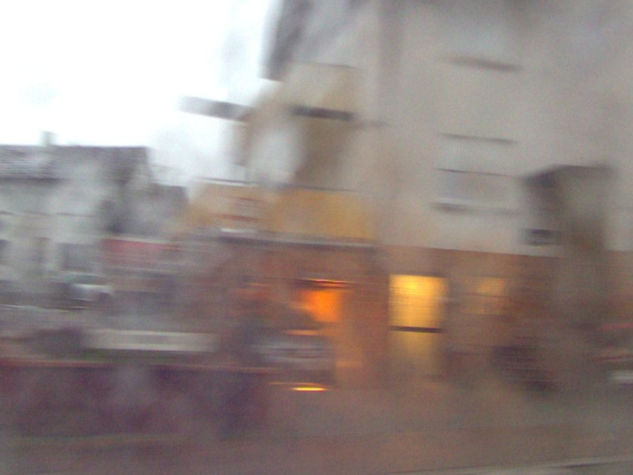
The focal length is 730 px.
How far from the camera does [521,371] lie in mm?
13325

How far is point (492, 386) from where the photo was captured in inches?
510

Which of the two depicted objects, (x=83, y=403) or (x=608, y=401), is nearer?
(x=83, y=403)

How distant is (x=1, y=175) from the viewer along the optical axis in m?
36.2

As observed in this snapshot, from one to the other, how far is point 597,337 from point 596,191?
4.30 metres

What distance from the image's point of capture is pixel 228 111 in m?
7.37

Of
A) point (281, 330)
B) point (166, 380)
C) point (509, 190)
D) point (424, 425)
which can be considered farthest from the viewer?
point (509, 190)

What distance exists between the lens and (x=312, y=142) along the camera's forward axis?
18401 mm

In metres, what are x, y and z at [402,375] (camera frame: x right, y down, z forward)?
(1.60, 2.56, 14.39)

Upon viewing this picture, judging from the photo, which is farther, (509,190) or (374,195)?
(509,190)

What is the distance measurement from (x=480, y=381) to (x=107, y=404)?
8469mm

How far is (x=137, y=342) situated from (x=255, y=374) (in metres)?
1.46

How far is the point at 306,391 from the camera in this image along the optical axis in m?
11.1

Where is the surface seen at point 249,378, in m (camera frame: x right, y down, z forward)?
(-0.70, 1.40, 7.49)

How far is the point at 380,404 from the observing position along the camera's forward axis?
32.6ft

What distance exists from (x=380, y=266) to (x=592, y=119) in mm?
4769

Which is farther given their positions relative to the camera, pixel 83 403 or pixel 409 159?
pixel 409 159

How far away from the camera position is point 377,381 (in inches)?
554

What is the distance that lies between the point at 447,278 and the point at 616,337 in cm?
435

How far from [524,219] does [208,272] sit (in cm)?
656

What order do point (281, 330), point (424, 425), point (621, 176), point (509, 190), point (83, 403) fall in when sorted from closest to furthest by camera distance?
1. point (83, 403)
2. point (424, 425)
3. point (281, 330)
4. point (621, 176)
5. point (509, 190)

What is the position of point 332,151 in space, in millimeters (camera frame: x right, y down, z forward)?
(290, -1901, 17425)

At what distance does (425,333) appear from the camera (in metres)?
15.0
